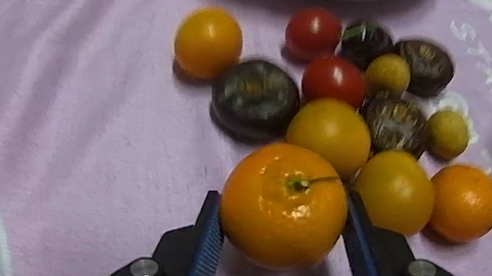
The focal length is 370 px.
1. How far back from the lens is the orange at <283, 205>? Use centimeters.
9.8 centimeters
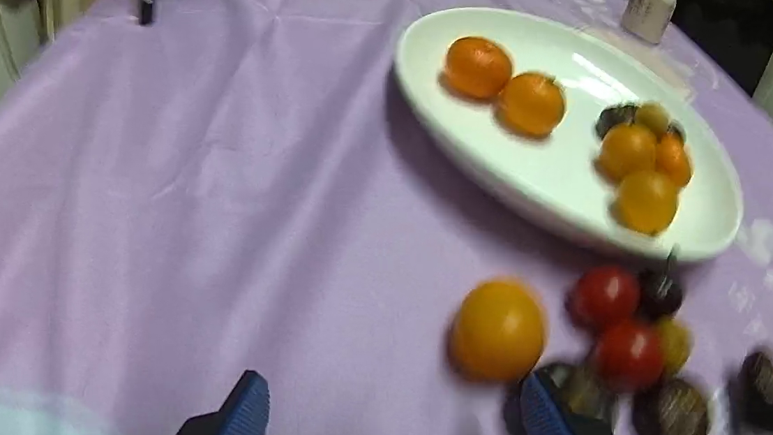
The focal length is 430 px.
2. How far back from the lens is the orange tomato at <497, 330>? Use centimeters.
14.5 centimeters
